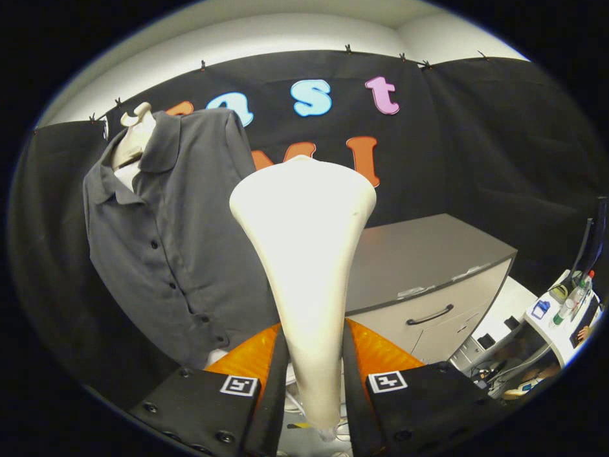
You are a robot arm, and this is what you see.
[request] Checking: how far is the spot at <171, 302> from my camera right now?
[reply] approx. 0.386 m
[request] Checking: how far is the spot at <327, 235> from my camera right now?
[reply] approx. 0.119 m
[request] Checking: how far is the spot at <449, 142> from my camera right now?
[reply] approx. 1.068 m
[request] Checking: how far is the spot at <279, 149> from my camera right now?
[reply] approx. 0.977 m
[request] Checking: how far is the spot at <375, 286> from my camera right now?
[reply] approx. 0.374 m
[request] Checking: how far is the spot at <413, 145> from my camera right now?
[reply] approx. 1.084 m
